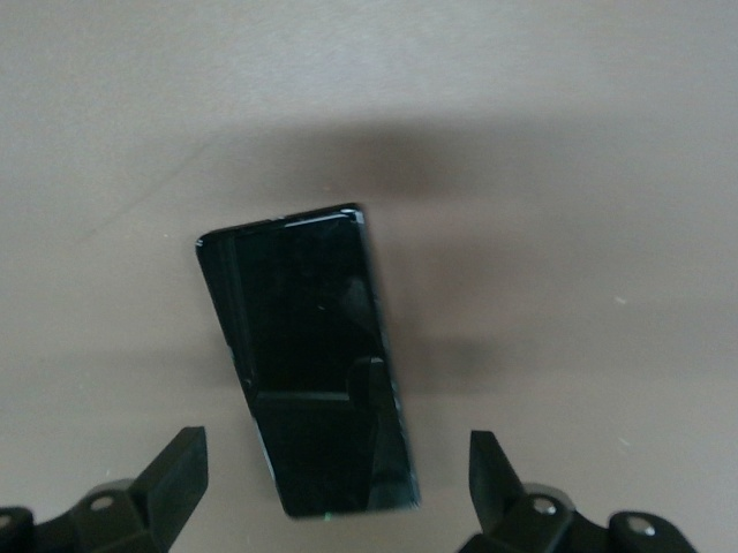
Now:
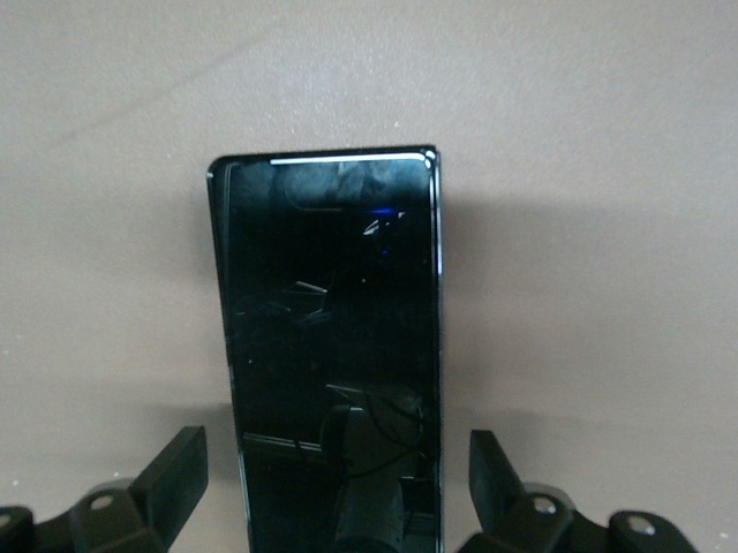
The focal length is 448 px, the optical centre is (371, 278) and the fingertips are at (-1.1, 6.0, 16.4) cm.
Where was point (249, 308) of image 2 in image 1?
[245, 337]
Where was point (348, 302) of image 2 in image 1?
[313, 323]
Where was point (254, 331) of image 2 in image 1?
[251, 352]
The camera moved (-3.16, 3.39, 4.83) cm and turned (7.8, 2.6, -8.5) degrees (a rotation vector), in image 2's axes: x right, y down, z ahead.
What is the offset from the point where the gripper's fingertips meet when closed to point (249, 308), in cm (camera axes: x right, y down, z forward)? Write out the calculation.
Match in image 1: (245, 337)
Lens distortion: small
Corrected for the turn = (245, 337) rotated by (-7.8, -2.6, 8.5) degrees = (207, 380)
Shift in y = 380 - 308 = 72 px
Pixels from centre = 380 - 278 = 102 px
Depth = (focal length × move down - pixels from centre × move ahead) / shift = (448 × 3.39 - 102 × 4.83) / 72 = (1518.72 - 492.66) / 72 = 1026.06 / 72 = 14.3 cm
Right of the camera = (x - centre x) × depth / focal length = (249 - 371) × 14.3 / 448 = -3.9 cm
Down from the camera = (y - centre y) × depth / focal length = (308 - 278) × 14.3 / 448 = 1.0 cm
Offset = (right, down, depth) - fingertips = (-3.9, 1.0, 14.3) - (-1.1, 6.0, 16.4) = (-2.8, -5.0, -2.1) cm
Between the fingers? no
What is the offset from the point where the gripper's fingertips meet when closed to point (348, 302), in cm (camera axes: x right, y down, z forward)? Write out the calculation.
Match in image 1: (313, 323)
Lens distortion: small
Corrected for the turn = (313, 323) rotated by (-7.8, -2.6, 8.5) degrees = (280, 375)
Shift in y = 375 - 302 = 73 px
Pixels from centre = 375 - 278 = 97 px
Depth = (focal length × move down - pixels from centre × move ahead) / shift = (448 × 3.39 - 97 × 4.83) / 73 = (1518.72 - 468.51) / 73 = 1050.21 / 73 = 14.4 cm
Right of the camera = (x - centre x) × depth / focal length = (348 - 371) × 14.4 / 448 = -0.7 cm
Down from the camera = (y - centre y) × depth / focal length = (302 - 278) × 14.4 / 448 = 0.8 cm
Offset = (right, down, depth) - fingertips = (-0.7, 0.8, 14.4) - (-1.1, 6.0, 16.4) = (0.4, -5.2, -2.0) cm
Between the fingers? no
